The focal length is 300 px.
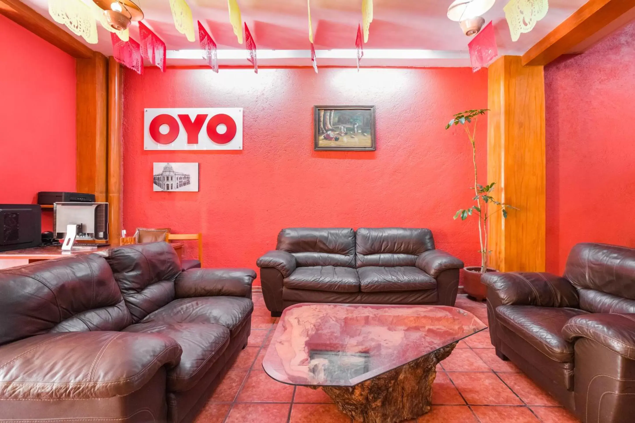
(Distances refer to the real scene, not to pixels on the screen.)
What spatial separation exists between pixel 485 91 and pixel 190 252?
172 inches

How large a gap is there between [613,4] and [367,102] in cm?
231

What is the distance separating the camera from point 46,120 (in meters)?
3.22

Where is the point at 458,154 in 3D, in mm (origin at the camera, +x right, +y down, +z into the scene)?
(1814, -730, 3814)

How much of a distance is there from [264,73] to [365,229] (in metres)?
2.41

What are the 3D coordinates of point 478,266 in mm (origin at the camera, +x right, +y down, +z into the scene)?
(1997, 689, 3670)

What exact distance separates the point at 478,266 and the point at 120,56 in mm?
4618

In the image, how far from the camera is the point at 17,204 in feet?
8.49

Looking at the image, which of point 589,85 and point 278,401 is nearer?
point 278,401

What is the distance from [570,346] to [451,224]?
7.81ft

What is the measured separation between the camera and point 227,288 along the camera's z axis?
2.26 meters

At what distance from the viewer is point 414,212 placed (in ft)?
12.6

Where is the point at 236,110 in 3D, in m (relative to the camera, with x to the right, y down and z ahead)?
(-1.06, -1.31, 3.85)

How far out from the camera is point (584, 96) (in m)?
3.59

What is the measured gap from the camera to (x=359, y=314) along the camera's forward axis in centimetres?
201

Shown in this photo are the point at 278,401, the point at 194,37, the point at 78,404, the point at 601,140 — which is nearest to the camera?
the point at 78,404

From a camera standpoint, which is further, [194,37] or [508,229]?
[508,229]

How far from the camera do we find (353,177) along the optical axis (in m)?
3.85

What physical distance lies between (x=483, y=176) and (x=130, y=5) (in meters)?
4.08

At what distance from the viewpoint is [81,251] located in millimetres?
2320

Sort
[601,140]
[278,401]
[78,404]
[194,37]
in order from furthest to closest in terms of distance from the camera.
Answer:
[601,140]
[194,37]
[278,401]
[78,404]

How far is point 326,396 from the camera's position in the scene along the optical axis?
5.78 ft

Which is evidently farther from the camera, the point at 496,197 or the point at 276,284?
the point at 496,197
